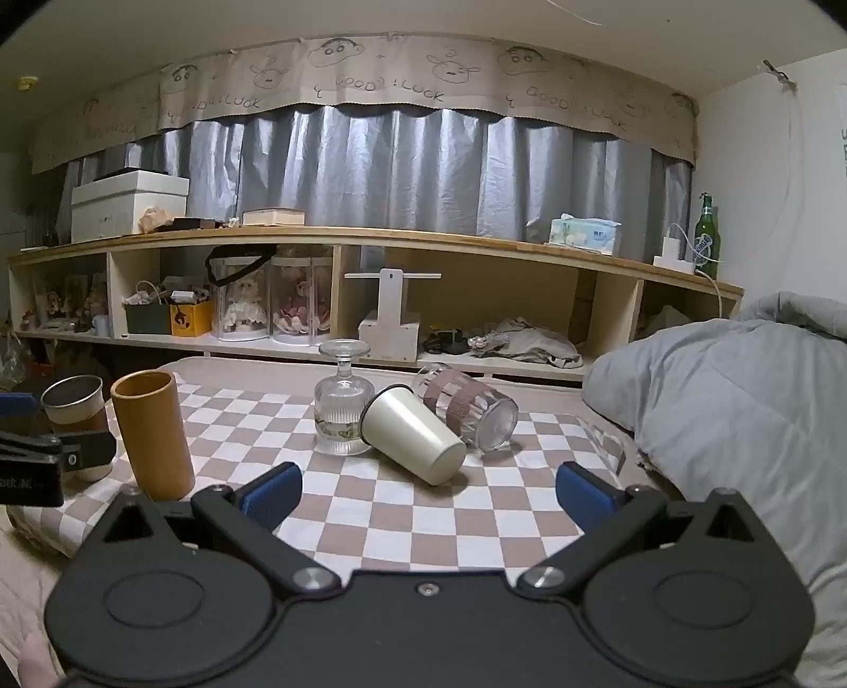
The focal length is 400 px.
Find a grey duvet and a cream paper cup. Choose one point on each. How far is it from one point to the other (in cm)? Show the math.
Grey duvet: at (742, 402), depth ≈ 42.6 cm
Cream paper cup: at (395, 424), depth ≈ 41.1 cm
Difference in the image plane ≈ 47.3 cm
Depth difference = 42.6 - 41.1 = 1.5 cm
Distance = sqrt(difference in the image plane^2 + depth difference^2) = sqrt(47.3^2 + 1.5^2) = 47.3 cm
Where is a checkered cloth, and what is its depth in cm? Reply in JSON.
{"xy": [363, 512], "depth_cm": 35.4}
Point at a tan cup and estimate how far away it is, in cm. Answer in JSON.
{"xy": [145, 397], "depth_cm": 27.9}
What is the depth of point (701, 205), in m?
0.895
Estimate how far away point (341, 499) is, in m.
0.368
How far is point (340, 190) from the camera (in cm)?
104.9
